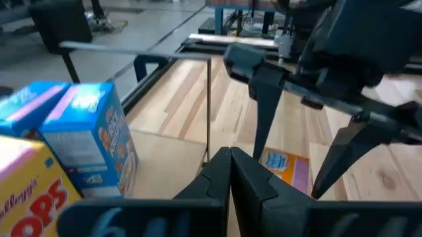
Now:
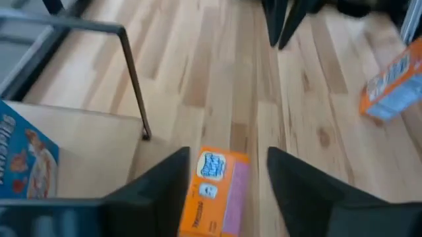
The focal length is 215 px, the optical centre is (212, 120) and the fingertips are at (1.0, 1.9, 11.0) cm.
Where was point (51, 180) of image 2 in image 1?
[131, 178]
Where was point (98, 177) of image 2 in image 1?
[167, 184]
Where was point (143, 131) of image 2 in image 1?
[204, 157]
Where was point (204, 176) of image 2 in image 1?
[269, 167]
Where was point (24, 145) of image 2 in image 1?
[125, 140]
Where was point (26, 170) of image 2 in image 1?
[122, 158]
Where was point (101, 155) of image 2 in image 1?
[171, 167]
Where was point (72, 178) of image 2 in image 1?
[146, 183]
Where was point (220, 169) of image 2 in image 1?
[282, 164]
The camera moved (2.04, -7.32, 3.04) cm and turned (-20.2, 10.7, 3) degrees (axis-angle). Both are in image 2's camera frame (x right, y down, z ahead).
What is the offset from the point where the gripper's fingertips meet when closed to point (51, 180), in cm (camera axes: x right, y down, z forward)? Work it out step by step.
In image 1: (131, 178)
Lens distortion: small
Corrected for the turn = (131, 178) rotated by (20.2, -10.7, -3) degrees = (86, 108)
Disparity in y = 108 - 180 = -72 px
Pixels from centre = 108 - 120 = -12 px
Depth = (focal length · move down - pixels from centre · move ahead) / disparity = (215 · (-7.32) - (-12) · 3.04) / (-72) = (-1573.8 - (-36.48)) / (-72) = -1537.32 / (-72) = 21.4 cm
Right of the camera ≈ -16.4 cm
Down from the camera ≈ 6.1 cm
From the fingertips = (right, down, depth) - fingertips = (-16.4, 6.1, 21.4) - (1.0, 1.9, 11.0) = (-17.4, 4.2, 10.4) cm
Between the fingers? no
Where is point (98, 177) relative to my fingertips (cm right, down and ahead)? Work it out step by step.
In image 1: (167, 184)
Lens distortion: small
Corrected for the turn = (167, 184) rotated by (20.2, -10.7, -3) degrees = (127, 111)
Disparity in y = 111 - 177 = -66 px
Pixels from centre = 111 - 120 = -9 px
Depth = (focal length · move down - pixels from centre · move ahead) / disparity = (215 · (-7.32) - (-9) · 3.04) / (-66) = (-1573.8 - (-27.36)) / (-66) = -1546.44 / (-66) = 23.4 cm
Right of the camera ≈ -12.6 cm
Down from the camera ≈ 6.3 cm
From the fingertips = (right, down, depth) - fingertips = (-12.6, 6.3, 23.4) - (1.0, 1.9, 11.0) = (-13.6, 4.4, 12.4) cm
Between the fingers? no
